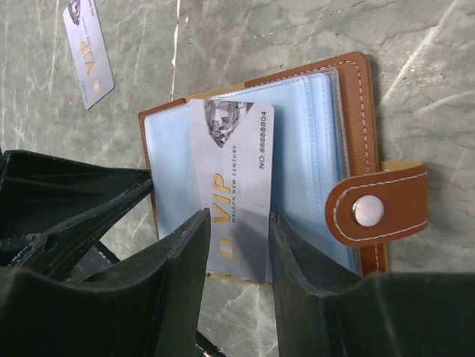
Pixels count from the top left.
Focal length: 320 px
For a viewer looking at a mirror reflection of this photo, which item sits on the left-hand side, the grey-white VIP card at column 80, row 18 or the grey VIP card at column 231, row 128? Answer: the grey VIP card
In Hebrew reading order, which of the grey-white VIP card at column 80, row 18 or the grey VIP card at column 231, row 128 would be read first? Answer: the grey VIP card
